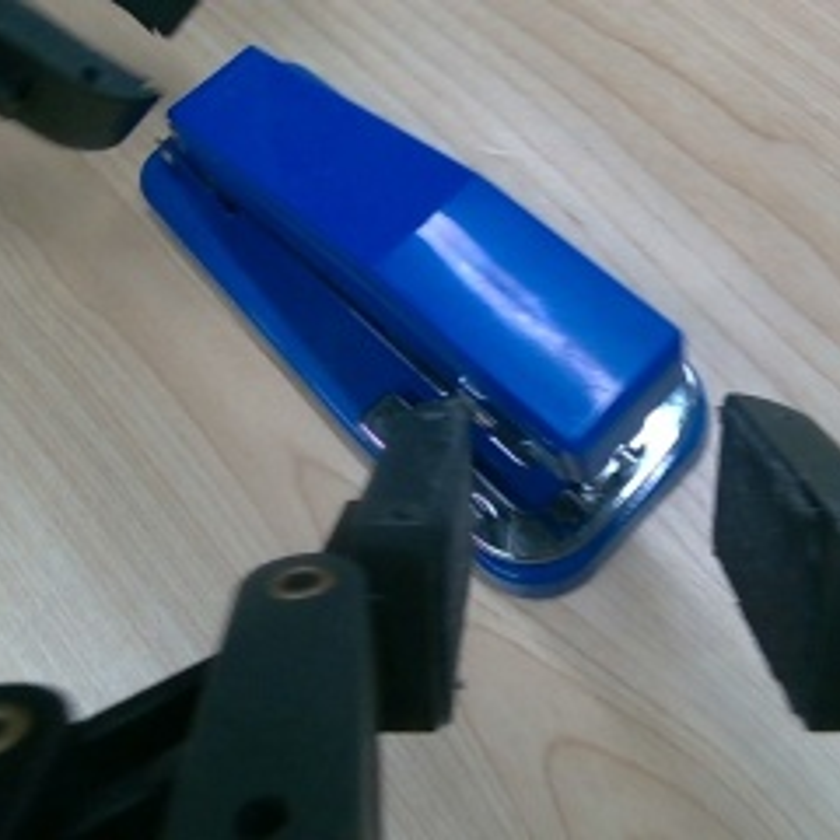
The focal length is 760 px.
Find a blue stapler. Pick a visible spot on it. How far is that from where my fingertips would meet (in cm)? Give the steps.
Where the fingertips would meet: at (597, 463), depth ≈ 11.2 cm
Blue stapler: at (407, 288), depth ≈ 8.8 cm
Forward = object depth - fingertip depth = 8.8 - 11.2 = -2.4 cm
Right of the fingertips ≈ -2.4 cm
Down from the fingertips ≈ -2.2 cm
Distance = sqrt(forward^2 + right^2 + down^2) = sqrt((-2.4)^2 + (-2.4)^2 + (-2.2)^2) = 4.0 cm
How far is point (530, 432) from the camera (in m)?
0.084
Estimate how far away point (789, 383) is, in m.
0.159
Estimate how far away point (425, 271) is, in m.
0.088
